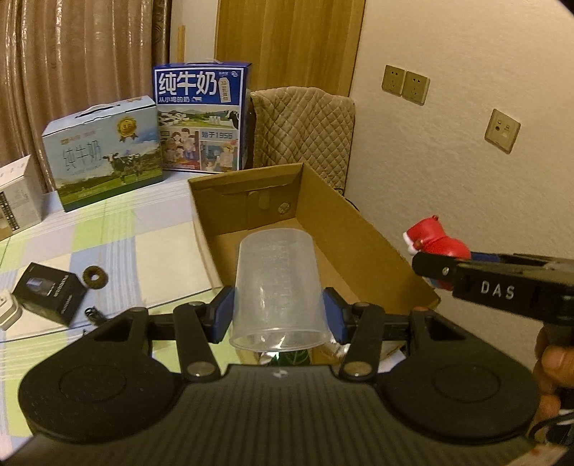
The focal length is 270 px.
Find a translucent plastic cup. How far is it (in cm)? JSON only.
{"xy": [278, 308], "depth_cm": 13.0}
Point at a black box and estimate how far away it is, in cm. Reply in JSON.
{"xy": [56, 295], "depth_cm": 29.0}
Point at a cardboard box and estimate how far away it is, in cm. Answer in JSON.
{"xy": [102, 151], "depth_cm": 47.6}
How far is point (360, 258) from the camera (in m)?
0.388
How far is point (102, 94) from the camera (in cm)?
106.0
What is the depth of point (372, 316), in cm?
9.2
